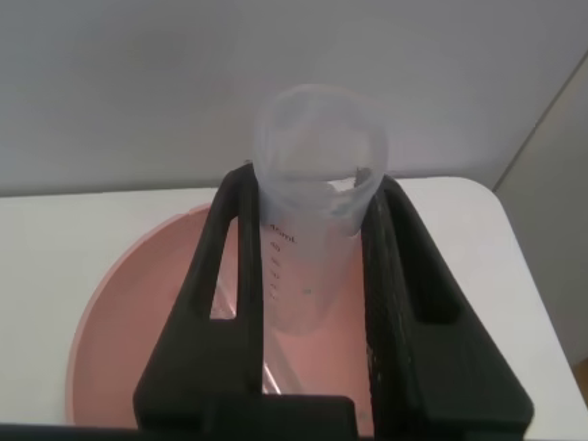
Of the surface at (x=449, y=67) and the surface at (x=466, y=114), the surface at (x=466, y=114) is lower.
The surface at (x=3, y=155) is 4.0 cm above the table.
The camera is 25.0 cm above the table.
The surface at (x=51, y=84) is 9.5 cm above the table.
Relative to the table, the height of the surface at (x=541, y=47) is 10.9 cm.
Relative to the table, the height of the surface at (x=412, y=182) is 0.0 cm.
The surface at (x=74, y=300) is 0.0 cm above the table.
